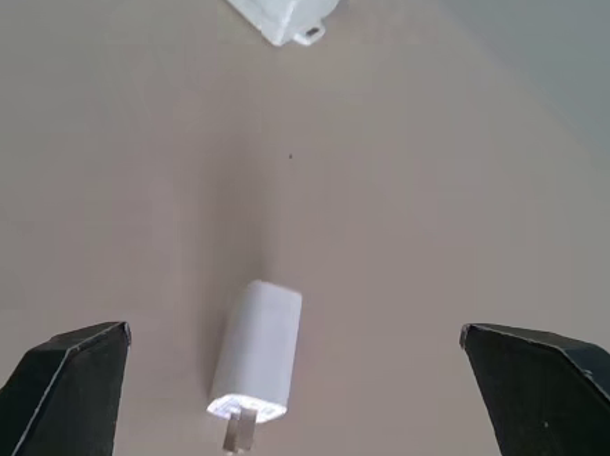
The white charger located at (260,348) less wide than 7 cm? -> Yes.
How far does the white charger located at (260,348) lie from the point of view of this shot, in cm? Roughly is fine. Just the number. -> 21
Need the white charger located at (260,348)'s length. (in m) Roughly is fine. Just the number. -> 0.07
